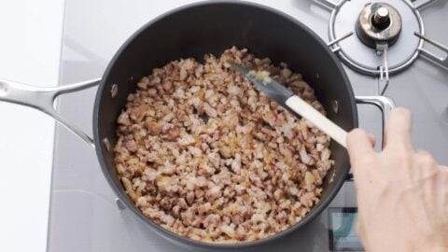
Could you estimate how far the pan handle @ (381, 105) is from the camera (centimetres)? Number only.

90.5

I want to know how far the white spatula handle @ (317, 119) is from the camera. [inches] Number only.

33.9

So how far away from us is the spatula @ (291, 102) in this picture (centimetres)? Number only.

88.9

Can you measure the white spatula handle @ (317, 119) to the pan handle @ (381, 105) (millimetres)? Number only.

80

